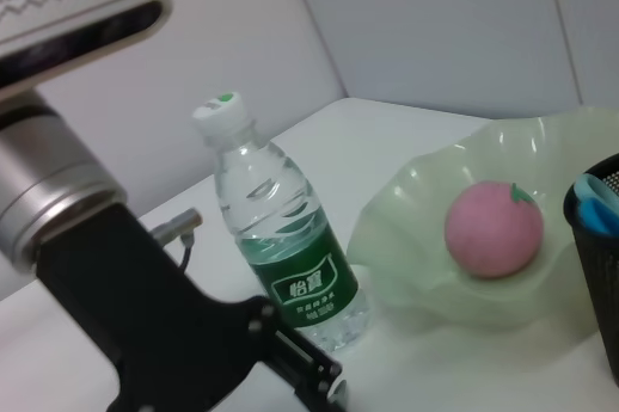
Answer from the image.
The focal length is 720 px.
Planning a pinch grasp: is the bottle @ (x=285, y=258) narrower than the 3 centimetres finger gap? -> no
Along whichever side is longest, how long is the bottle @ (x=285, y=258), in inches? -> Roughly 7 inches.
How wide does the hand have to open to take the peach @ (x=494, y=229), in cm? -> 6 centimetres, roughly.
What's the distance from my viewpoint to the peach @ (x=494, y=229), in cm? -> 45 centimetres from the camera.
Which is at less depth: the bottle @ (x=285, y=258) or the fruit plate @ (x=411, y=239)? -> The bottle is closest.
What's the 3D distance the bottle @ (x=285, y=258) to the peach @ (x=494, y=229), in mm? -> It's about 131 millimetres.
